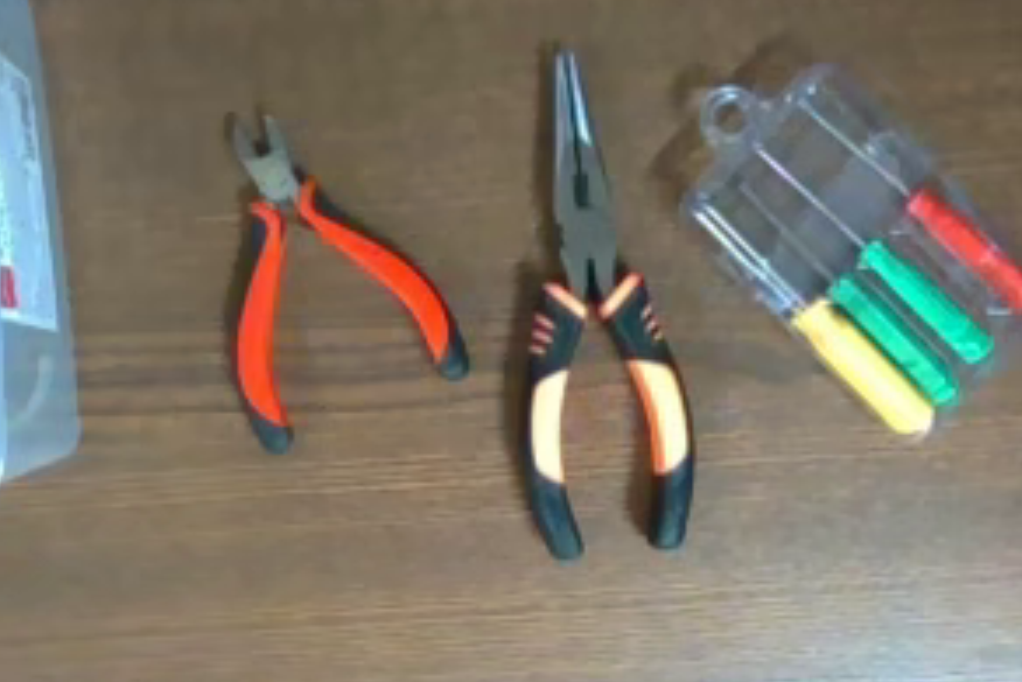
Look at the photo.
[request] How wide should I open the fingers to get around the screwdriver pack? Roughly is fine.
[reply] 8 centimeters.
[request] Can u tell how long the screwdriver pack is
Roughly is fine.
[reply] 13 centimeters.
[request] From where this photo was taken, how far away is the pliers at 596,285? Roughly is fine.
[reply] 38 centimeters.
